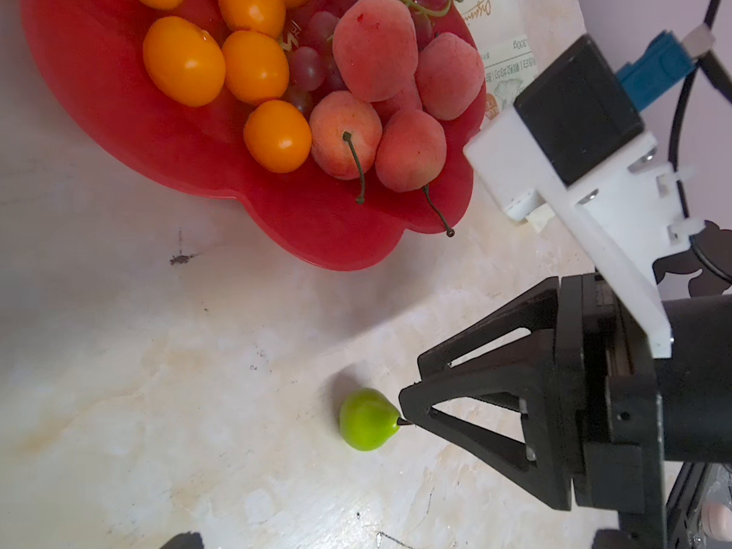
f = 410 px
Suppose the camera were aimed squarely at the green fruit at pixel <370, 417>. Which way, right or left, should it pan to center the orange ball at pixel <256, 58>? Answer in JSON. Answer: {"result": "left"}
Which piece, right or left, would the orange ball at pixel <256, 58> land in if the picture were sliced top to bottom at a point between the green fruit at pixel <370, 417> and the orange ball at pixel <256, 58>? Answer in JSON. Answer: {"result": "left"}
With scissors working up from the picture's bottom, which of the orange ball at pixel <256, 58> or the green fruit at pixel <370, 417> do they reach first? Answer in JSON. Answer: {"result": "the green fruit"}
